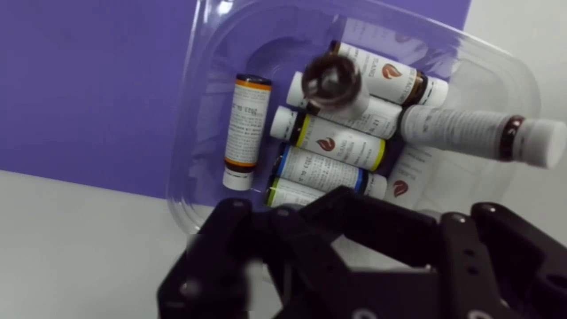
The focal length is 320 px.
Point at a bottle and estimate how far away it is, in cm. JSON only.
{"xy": [312, 133], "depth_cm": 20.7}
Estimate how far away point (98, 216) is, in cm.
27.4
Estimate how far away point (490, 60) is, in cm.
22.4
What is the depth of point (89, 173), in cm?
26.3
